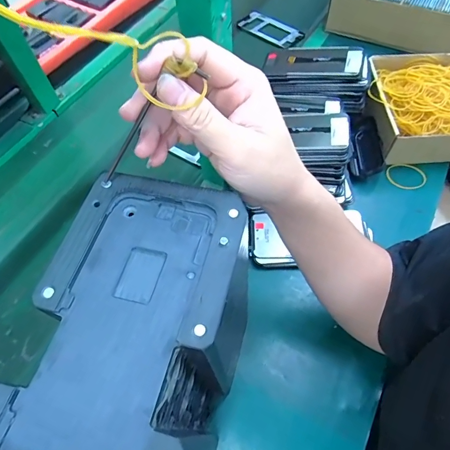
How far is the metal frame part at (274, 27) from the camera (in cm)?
80.0
